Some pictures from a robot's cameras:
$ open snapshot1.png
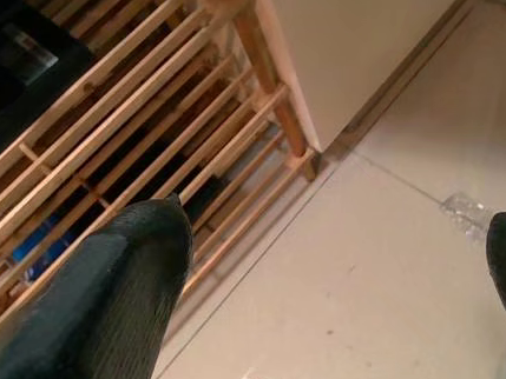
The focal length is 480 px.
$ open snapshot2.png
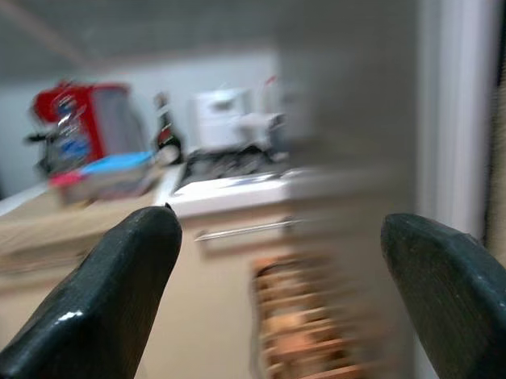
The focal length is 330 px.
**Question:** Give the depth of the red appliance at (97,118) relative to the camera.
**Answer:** That's 87.0 centimetres.

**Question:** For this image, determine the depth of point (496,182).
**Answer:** Somewhere near 21.1 centimetres.

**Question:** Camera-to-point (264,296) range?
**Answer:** I'd estimate 64.7 centimetres.

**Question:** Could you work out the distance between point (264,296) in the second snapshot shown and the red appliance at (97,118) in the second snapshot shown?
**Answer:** ~63.1 centimetres

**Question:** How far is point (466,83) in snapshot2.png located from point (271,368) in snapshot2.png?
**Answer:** About 48.5 centimetres.

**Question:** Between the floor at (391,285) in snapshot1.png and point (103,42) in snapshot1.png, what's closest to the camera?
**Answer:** Point (103,42) in snapshot1.png is closest.

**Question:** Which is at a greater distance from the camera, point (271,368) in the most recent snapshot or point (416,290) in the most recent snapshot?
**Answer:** It's point (271,368) in the most recent snapshot.

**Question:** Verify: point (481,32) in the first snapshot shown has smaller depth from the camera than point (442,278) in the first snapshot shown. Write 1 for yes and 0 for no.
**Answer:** 0

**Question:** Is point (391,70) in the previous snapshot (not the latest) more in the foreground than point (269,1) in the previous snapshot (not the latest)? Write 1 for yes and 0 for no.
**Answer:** 0

